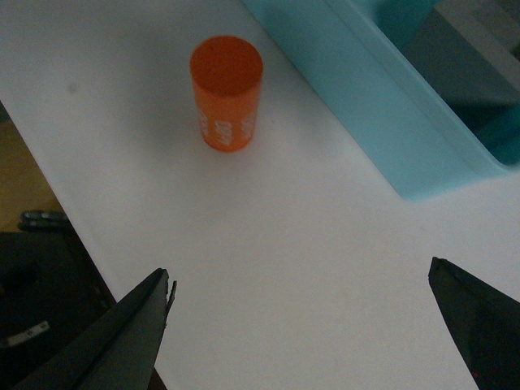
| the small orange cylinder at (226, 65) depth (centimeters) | 21 |
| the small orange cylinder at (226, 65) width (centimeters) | 4 |
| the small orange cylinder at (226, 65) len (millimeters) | 89 |
